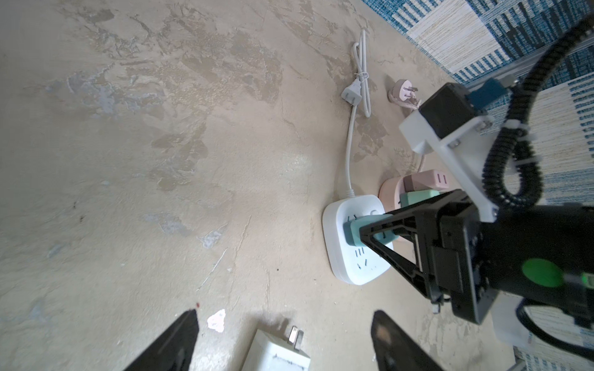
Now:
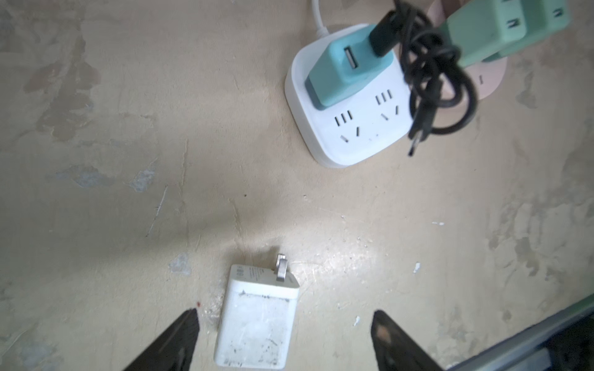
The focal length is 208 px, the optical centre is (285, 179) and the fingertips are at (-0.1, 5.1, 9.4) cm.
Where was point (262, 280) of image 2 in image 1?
[287, 347]
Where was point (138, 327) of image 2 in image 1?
out of view
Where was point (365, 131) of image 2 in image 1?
[369, 263]
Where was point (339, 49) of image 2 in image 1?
[375, 217]
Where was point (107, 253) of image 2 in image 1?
[162, 298]
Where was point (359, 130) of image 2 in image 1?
[366, 262]
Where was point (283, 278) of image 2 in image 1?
[298, 349]
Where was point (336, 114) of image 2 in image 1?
[356, 249]
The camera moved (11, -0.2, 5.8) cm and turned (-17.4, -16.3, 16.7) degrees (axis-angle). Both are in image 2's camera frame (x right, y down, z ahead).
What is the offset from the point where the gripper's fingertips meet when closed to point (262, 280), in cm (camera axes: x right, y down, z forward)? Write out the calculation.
Match in image 1: (287, 347)
Lens distortion: small
With the camera's turn undone = (287, 347) rotated by (17.4, 16.3, -16.7) degrees = (378, 254)
Parallax in x = 378 − 262 = 116 px
Pixels from centre = 378 − 285 = 93 px
Depth = (focal length × move right − pixels from centre × move ahead) ÷ parallax = (208 × 11 − 93 × 5.8) ÷ 116 = (2288 − 539.4) ÷ 116 = 1748.6 ÷ 116 = 15.1 cm
Right of the camera ≈ -1.7 cm
Down from the camera ≈ 6.9 cm
Offset = (right, down, depth) − fingertips = (-1.7, 6.9, 15.1) − (-0.1, 5.1, 9.4) = (-1.6, 1.8, 5.7) cm
Would the fingertips close on that exact spot? no
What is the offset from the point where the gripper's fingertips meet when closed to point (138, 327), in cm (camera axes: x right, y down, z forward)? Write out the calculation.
Match in image 1: out of view, so can't triangulate
Depth ≈ 16.1 cm
Right of the camera ≈ -11.3 cm
Down from the camera ≈ 10.8 cm
Offset = (right, down, depth) − fingertips = (-11.3, 10.8, 16.1) − (-0.1, 5.1, 9.4) = (-11.2, 5.7, 6.7) cm
Would the fingertips close on that exact spot? no
